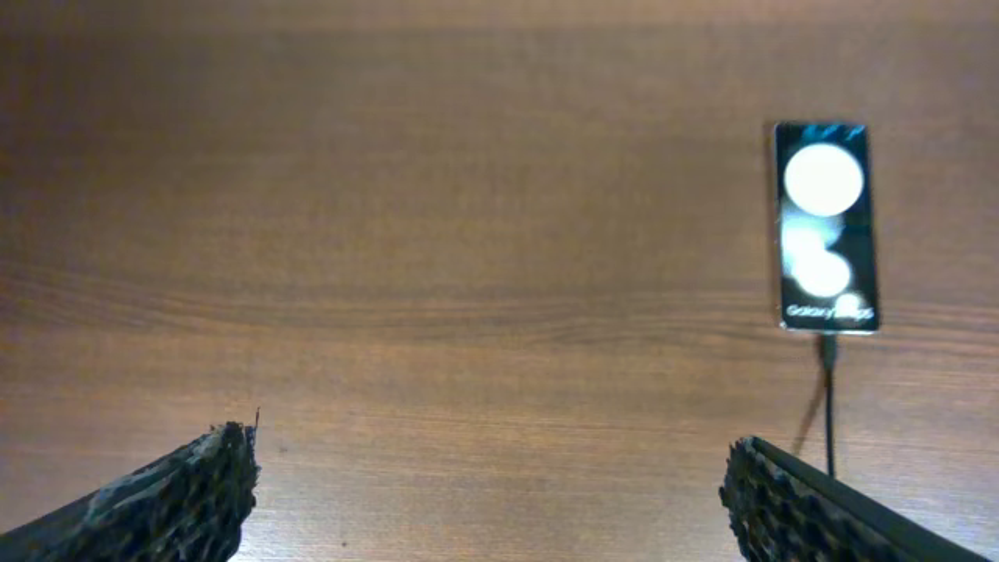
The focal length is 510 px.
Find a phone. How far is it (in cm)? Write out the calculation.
Position in the image: (831, 303)
Edge pixels: (822, 122), (830, 331)
Span in the image = √((830 − 822)² + (331 − 122)²) = 209 px
Actual span ≈ 16.6 cm
Distance = focal length × actual span ÷ span in the image = 510 × 16.6 ÷ 209 = 40.5 cm
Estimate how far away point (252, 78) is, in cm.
45.1
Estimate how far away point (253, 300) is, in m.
0.414
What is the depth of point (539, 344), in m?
0.392
